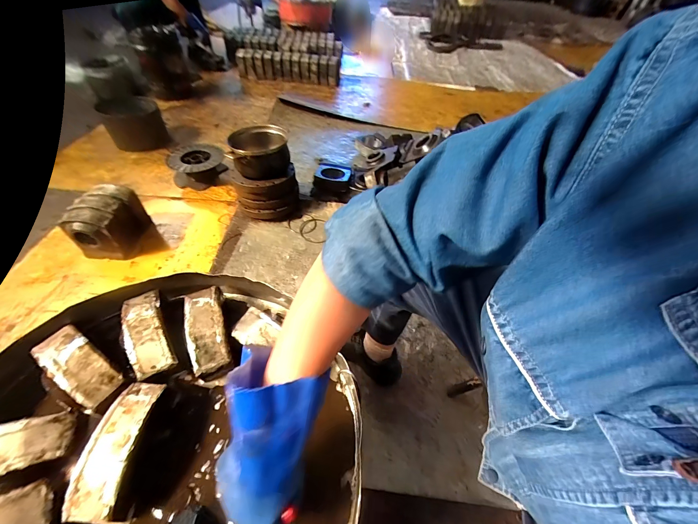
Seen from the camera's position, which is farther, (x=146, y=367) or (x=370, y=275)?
(x=146, y=367)

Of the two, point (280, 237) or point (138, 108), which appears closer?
point (280, 237)

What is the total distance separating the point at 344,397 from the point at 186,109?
2353mm

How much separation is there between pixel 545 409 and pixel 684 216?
14.9cm

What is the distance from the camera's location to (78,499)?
362 mm

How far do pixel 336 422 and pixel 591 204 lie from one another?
450mm

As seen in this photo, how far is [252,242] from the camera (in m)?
1.132

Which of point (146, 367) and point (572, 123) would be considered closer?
point (572, 123)

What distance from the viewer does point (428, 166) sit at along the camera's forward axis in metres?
0.248

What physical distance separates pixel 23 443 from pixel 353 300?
0.485 m

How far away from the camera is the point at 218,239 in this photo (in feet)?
3.879

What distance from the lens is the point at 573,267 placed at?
188 millimetres

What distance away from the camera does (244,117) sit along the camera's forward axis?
6.415ft

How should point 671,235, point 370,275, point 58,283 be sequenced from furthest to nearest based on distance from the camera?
1. point 58,283
2. point 370,275
3. point 671,235

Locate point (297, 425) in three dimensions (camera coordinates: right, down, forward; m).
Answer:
(-0.049, 0.154, 0.277)

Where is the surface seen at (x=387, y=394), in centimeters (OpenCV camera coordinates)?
(10.5, 36.0, 79.9)

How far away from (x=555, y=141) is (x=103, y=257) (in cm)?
141.8

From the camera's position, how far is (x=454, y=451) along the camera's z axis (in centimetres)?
73.4

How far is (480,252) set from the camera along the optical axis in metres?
0.203

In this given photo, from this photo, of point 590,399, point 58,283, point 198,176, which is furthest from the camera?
point 198,176

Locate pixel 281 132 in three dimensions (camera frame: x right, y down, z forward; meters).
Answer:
(-0.273, -0.527, 1.192)

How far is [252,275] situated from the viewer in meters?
1.041

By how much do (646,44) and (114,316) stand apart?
0.758 meters
